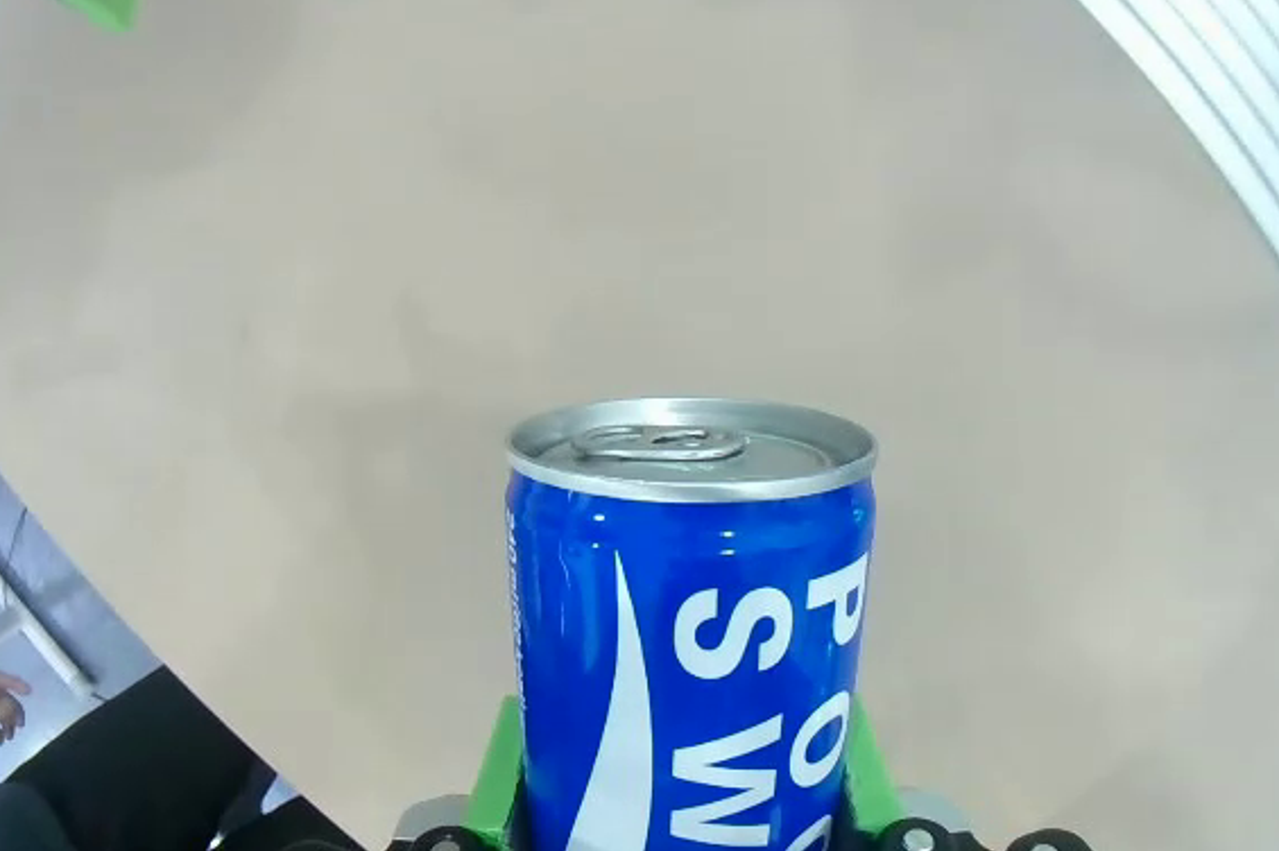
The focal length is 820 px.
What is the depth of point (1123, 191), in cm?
29.8
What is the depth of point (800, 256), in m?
0.331
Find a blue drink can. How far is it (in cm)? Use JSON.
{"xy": [691, 537], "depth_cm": 9.1}
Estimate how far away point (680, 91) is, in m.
0.318
